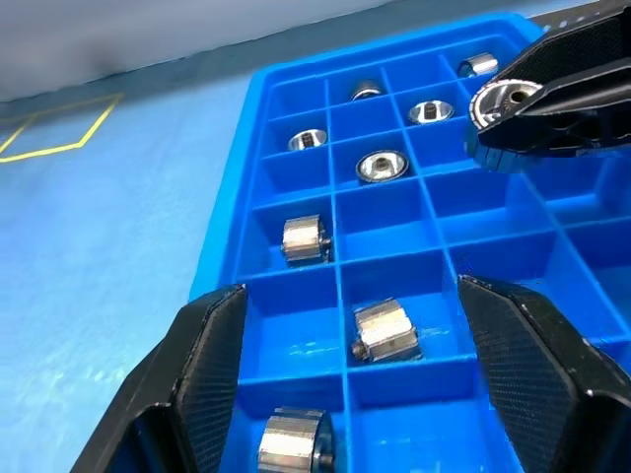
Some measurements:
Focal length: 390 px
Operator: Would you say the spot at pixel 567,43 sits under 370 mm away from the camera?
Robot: Yes.
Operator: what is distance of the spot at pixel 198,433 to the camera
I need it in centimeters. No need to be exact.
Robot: 7 cm from the camera.
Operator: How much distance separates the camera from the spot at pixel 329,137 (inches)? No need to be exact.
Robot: 11 in from the camera.
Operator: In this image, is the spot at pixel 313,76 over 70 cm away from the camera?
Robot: No.
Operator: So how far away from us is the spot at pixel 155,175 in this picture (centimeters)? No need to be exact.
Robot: Close to 38 cm.
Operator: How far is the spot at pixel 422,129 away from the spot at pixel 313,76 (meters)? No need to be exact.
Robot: It's about 0.13 m.
